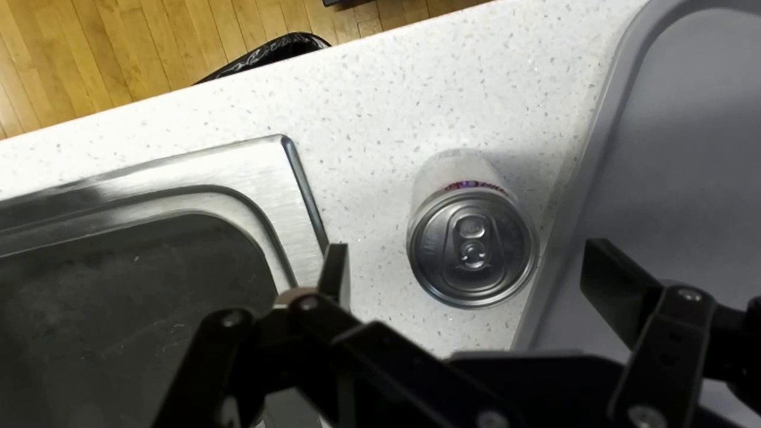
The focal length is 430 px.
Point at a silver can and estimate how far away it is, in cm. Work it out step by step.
Location: (471, 233)
Edge pixels: (412, 267), (515, 197)
Size in the image = √((515 − 412)² + (267 − 197)²) = 125 px
True size ≈ 5.2 cm
Distance = focal length × true size ÷ size in the image = 430 × 5.2 ÷ 125 = 17.9 cm
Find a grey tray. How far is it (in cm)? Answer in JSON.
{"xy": [664, 194], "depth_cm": 26.7}
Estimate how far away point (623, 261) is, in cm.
13.9
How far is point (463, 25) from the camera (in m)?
0.26
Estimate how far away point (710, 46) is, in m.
0.24
